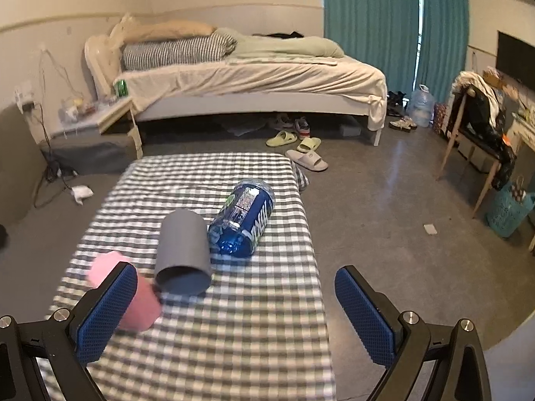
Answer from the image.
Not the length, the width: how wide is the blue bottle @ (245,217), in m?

about 0.067 m

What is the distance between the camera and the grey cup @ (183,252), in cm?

about 27.3 cm

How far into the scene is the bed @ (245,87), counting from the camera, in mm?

about 1490 mm

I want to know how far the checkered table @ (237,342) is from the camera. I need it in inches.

about 9.6 in

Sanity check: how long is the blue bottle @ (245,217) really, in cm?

about 12.8 cm

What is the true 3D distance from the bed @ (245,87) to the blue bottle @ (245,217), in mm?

about 1393 mm

